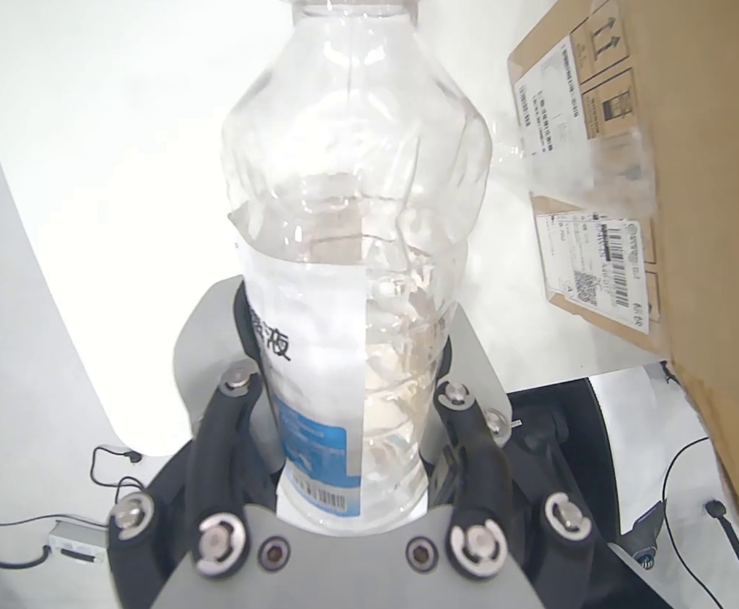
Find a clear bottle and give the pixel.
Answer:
(353,175)

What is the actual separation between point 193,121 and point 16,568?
2.152 metres

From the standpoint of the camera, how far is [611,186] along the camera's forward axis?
8.82 inches

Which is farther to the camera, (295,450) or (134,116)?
(134,116)

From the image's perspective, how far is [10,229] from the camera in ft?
3.402

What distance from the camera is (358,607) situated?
0.170ft

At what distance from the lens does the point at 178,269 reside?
358 mm

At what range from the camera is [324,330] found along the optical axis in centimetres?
7.8

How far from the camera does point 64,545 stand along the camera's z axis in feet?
3.873

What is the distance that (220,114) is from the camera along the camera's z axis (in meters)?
0.320

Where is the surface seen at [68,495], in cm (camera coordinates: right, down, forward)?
(-117.2, 74.7, 122.7)

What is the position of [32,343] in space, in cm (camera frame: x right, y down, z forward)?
(-118.3, 13.6, 111.4)

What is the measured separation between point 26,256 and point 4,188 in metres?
0.225

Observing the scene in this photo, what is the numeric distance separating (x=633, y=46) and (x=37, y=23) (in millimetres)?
488

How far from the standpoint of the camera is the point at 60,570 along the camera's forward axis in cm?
128.7

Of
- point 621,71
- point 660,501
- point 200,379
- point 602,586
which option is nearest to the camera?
point 200,379

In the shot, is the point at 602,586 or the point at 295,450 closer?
the point at 295,450

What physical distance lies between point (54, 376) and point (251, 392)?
152.8 centimetres
